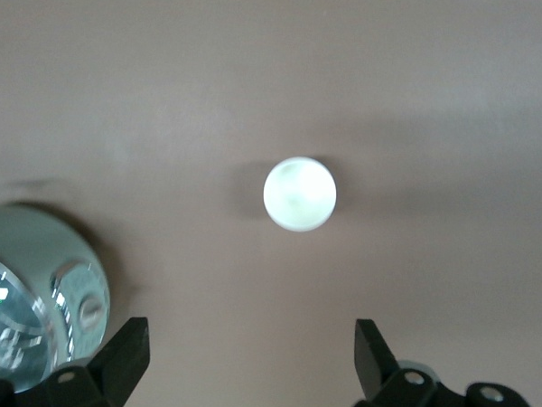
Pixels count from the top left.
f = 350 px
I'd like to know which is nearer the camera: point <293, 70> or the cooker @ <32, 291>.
The closer one is the cooker @ <32, 291>.

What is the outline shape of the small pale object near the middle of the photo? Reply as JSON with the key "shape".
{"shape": "round"}

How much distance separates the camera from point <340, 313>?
I'd estimate 488 millimeters.

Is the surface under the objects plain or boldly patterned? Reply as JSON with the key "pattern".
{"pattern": "plain"}

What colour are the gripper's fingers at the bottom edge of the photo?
The gripper's fingers are black.

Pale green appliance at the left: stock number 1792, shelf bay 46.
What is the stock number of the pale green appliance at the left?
Stock number 1792

